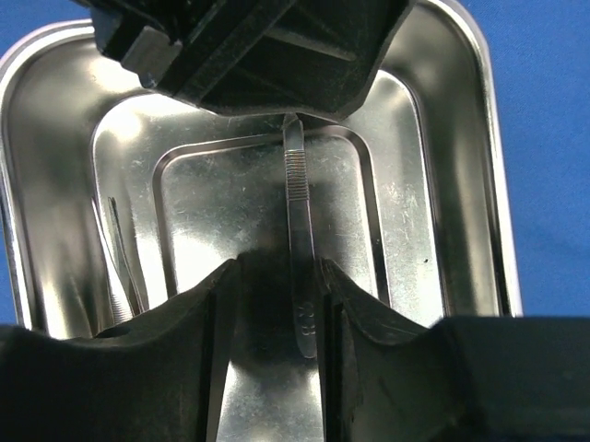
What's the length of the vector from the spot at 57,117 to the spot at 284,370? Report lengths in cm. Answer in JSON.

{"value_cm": 13.4}

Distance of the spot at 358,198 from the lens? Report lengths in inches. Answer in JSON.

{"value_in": 6.2}

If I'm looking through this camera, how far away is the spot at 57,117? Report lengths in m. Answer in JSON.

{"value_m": 0.131}

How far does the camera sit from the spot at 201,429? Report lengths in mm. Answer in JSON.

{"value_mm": 84}

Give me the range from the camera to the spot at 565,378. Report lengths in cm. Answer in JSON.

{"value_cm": 3.1}

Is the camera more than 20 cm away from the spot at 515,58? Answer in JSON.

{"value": false}

